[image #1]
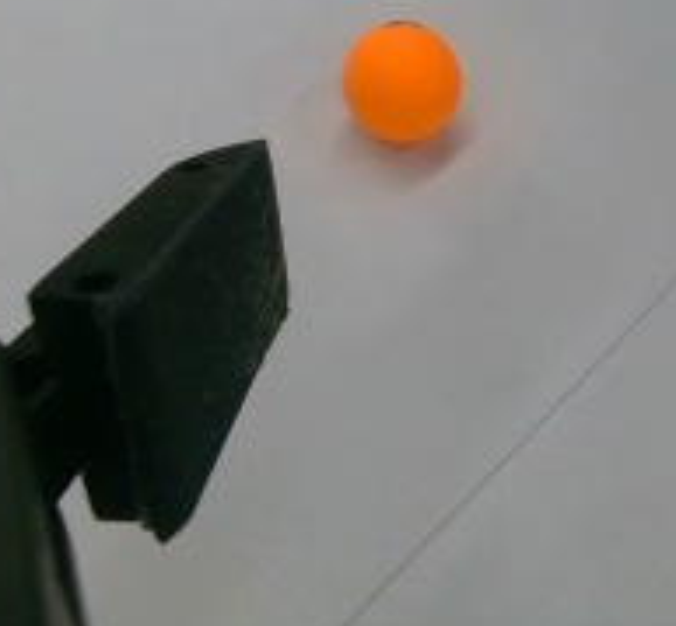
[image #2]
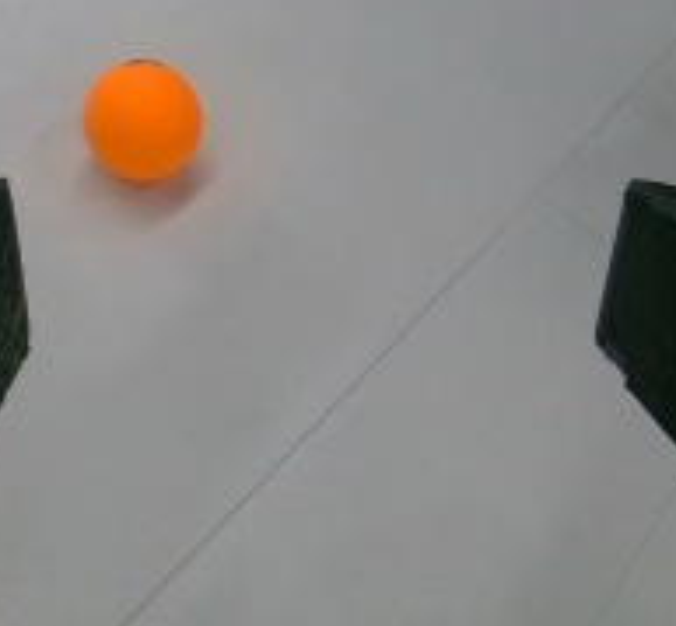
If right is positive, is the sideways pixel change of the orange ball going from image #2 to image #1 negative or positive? positive
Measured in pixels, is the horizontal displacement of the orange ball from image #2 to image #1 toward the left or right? right
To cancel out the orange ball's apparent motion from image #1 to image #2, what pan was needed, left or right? left
